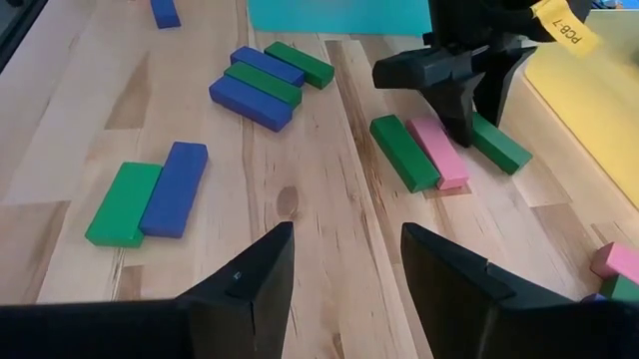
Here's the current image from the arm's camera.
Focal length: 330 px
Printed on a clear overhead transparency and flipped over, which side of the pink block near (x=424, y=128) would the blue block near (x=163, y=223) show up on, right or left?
Right.
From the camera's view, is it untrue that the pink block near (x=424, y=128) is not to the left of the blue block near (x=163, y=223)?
No.
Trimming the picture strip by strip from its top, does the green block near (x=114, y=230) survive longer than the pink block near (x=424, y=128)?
Yes.
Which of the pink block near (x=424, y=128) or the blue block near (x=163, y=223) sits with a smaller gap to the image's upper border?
The pink block.
